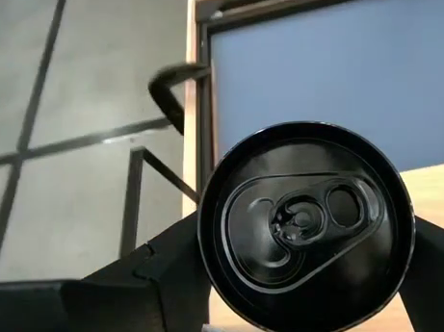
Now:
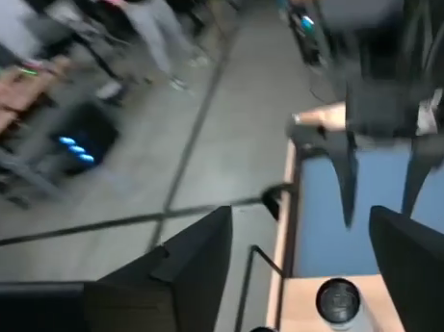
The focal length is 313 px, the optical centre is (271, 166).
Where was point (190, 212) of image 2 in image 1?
[59, 148]
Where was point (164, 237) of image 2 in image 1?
[22, 184]
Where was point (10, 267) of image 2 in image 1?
out of view
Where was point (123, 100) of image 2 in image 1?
out of view
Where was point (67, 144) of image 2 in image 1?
out of view
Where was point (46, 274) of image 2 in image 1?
out of view
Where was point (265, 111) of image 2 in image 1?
[146, 15]
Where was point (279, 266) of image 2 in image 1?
[194, 188]
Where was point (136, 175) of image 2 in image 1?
out of view
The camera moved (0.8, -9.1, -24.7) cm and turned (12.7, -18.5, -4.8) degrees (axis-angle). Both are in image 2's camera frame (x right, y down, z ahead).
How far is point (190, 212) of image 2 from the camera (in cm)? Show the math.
Same point in image 1: (59, 148)
Lens distortion: small
Corrected for the turn = (59, 148) rotated by (-12.7, 18.5, 4.8) degrees = (182, 204)
Shift in x = 182 - 190 = -8 px, too small to triangulate
Estimated depth ≈ 222.1 cm
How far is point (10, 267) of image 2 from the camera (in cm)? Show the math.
Same point in image 1: out of view, so can't triangulate
Estimated depth ≈ 259.3 cm
